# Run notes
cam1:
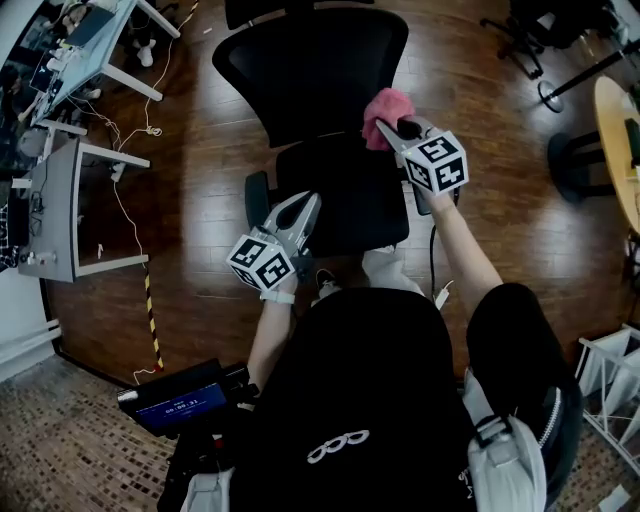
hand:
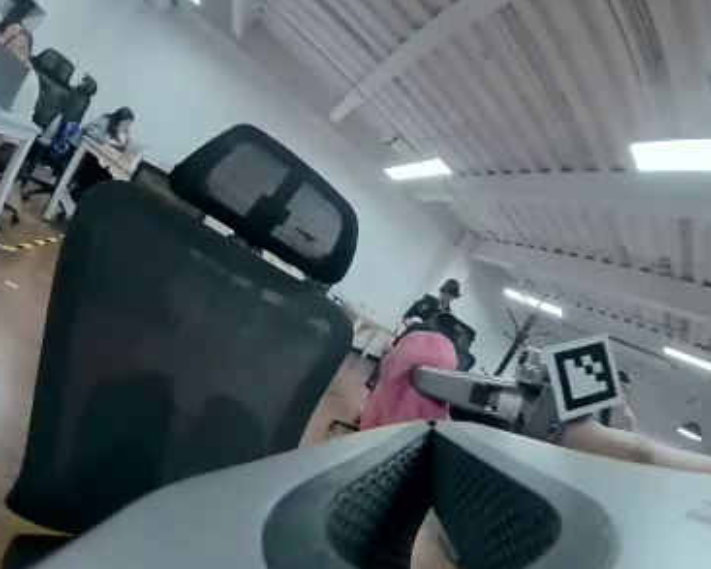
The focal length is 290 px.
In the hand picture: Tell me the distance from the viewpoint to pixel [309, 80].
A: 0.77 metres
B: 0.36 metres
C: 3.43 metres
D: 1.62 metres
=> C
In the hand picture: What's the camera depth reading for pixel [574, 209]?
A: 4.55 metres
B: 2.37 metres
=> B
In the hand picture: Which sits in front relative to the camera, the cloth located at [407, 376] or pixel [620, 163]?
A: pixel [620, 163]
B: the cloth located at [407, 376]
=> B
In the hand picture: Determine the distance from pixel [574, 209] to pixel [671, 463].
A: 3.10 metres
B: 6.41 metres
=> A
